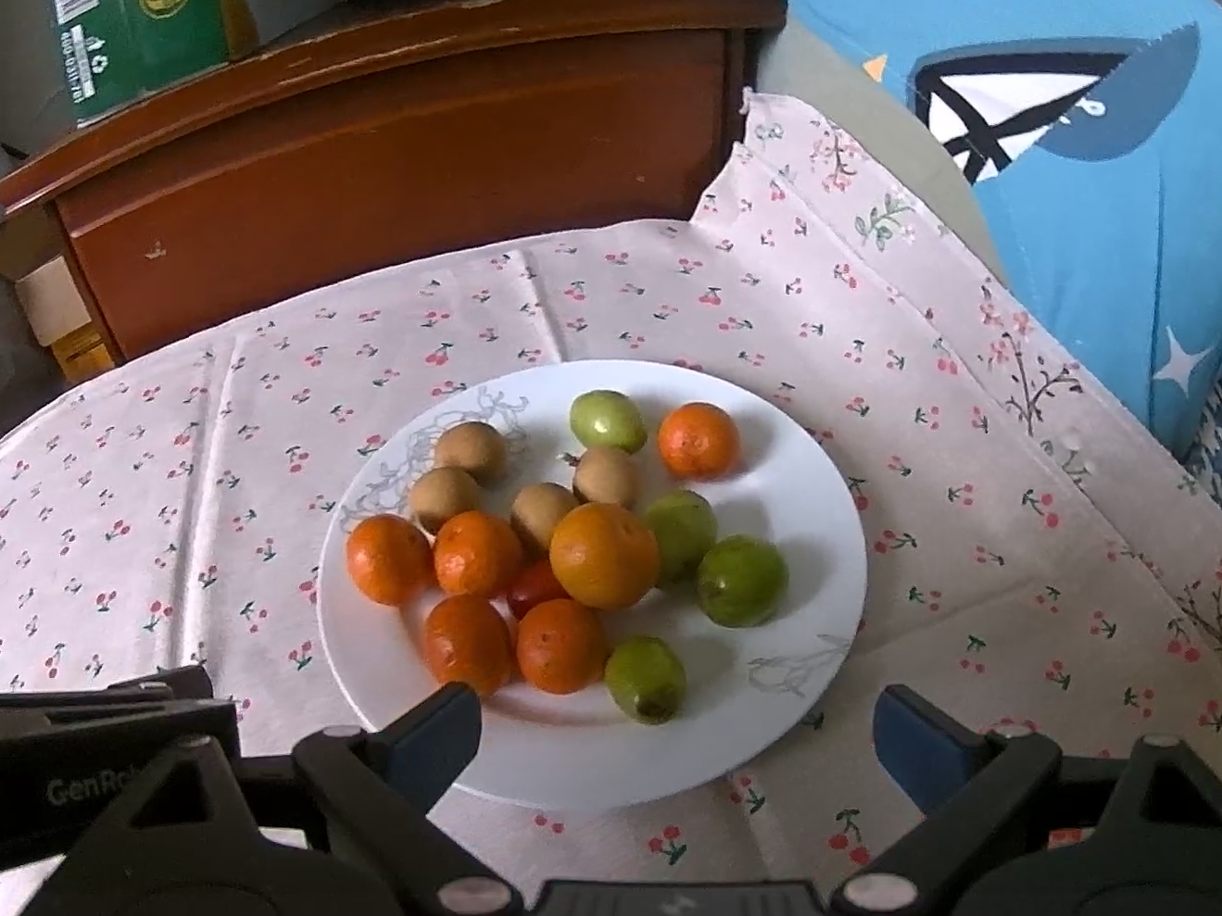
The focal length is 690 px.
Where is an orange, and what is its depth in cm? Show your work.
Position in the image: (605, 554)
Edge pixels: (564, 517), (643, 595)
Size in pixels = √((643 - 564)² + (595 - 517)²) = 111 px
True size ≈ 3.5 cm
Distance from the camera = focal length · true size / size in pixels = 690 · 3.5 / 111 = 21.8 cm
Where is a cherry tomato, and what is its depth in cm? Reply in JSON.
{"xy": [538, 583], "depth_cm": 22.8}
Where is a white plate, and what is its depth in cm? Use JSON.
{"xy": [570, 755], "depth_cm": 20.3}
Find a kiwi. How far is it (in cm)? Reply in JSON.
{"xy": [472, 445], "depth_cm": 26.3}
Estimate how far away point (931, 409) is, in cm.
29.8
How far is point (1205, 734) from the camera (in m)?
0.193
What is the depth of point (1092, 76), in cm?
15.8
